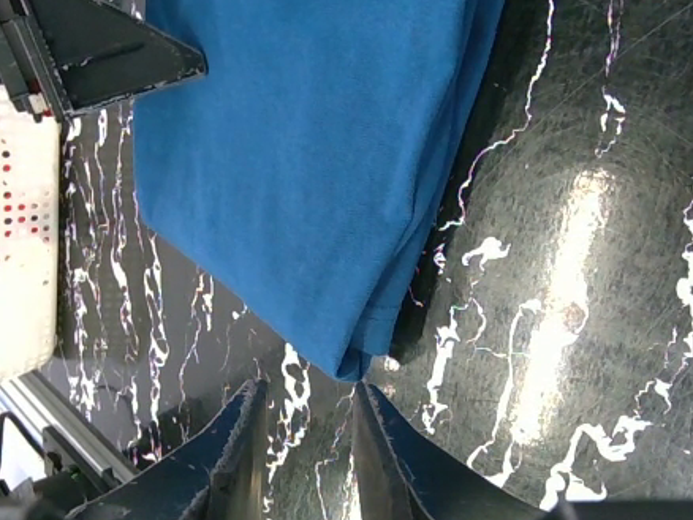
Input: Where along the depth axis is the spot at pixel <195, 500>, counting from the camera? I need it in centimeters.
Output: It's roughly 7.6 centimeters from the lens.
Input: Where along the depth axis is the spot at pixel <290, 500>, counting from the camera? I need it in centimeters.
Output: It's roughly 38.6 centimeters from the lens.
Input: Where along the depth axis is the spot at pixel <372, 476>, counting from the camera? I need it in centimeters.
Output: It's roughly 10.0 centimeters from the lens.
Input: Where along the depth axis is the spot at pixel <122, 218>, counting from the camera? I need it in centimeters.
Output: It's roughly 48.7 centimeters from the lens.
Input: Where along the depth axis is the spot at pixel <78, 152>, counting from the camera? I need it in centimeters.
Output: It's roughly 52.7 centimeters from the lens.
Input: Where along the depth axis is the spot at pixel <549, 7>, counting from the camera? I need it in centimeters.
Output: It's roughly 24.0 centimeters from the lens.
